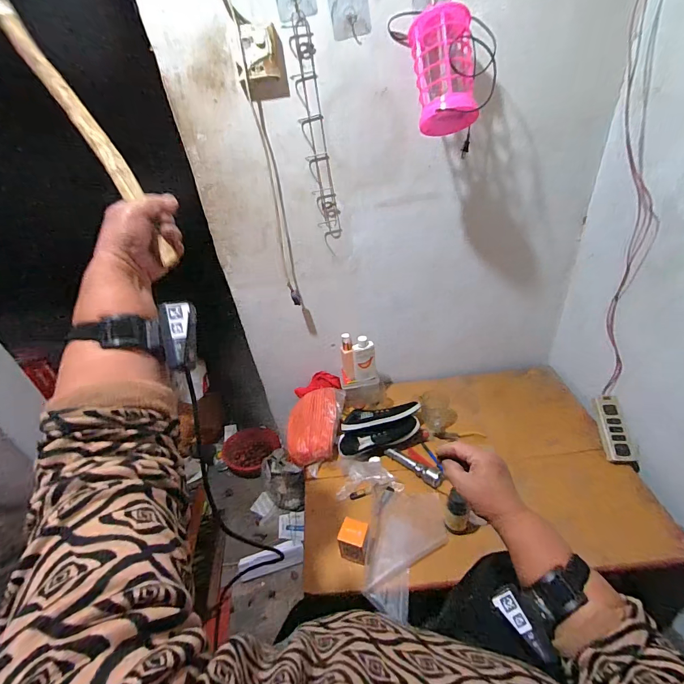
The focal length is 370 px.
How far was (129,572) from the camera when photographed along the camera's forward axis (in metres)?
0.214

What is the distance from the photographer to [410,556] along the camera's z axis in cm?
80.3

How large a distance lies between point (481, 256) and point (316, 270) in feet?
1.541

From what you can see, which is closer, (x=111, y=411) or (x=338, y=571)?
(x=111, y=411)

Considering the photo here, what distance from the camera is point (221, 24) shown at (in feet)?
2.287

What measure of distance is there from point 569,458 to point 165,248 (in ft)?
3.788

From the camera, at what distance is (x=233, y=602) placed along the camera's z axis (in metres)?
1.150

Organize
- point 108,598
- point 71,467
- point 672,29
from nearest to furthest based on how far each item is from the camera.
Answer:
point 108,598, point 71,467, point 672,29

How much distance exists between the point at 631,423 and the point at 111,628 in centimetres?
113.0

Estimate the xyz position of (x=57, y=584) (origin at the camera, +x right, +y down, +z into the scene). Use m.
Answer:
(-0.159, 0.136, 0.204)

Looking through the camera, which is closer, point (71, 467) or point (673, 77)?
point (71, 467)

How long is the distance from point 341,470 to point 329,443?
81 millimetres

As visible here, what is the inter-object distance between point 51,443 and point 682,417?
1.074m

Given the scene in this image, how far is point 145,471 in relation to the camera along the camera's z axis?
28.8 cm

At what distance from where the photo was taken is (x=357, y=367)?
1.122 meters

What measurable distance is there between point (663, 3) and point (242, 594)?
1.813 m

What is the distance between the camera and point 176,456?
343mm

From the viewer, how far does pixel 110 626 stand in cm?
18.3

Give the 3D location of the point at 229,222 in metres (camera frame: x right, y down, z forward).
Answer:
(-0.279, -0.296, 0.902)

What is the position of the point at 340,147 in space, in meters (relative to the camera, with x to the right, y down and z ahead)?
(-0.003, -0.451, 0.847)

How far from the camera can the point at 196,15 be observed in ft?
2.253

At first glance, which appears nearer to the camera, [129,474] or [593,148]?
[129,474]

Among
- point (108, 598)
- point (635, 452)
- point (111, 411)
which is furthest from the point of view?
point (635, 452)
